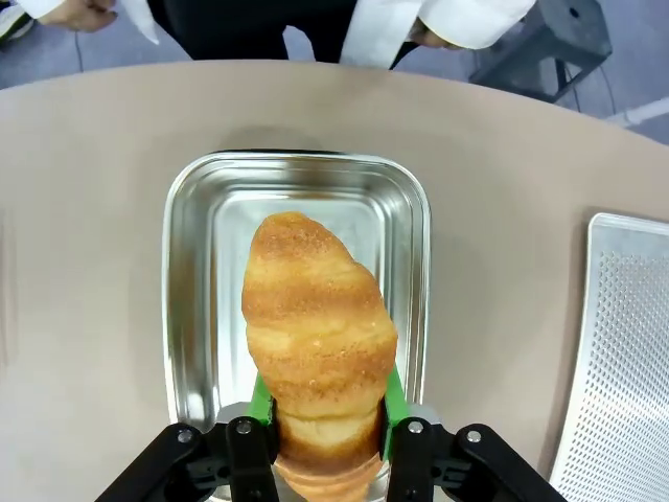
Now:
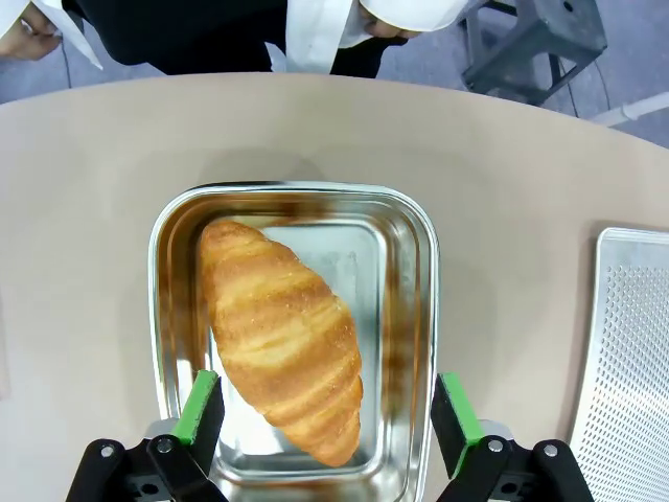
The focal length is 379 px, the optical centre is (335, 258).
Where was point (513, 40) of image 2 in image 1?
[520, 44]
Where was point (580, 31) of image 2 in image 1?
[584, 36]
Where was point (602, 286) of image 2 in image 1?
[594, 270]
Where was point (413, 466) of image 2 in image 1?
hidden
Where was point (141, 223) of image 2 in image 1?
[157, 192]
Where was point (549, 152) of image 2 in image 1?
[541, 139]
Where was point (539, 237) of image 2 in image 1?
[532, 219]
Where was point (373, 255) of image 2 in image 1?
[373, 227]
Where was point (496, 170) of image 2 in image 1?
[489, 154]
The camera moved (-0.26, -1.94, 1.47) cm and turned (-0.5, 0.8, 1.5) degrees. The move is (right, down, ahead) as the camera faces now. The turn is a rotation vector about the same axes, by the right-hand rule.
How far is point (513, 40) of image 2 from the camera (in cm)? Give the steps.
Same point in image 1: (520, 44)
Lens distortion: too large to triangulate
Depth ~ 84.9 cm
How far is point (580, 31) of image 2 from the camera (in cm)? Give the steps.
Same point in image 1: (584, 36)
Lens distortion: too large to triangulate
Depth ~ 70.1 cm
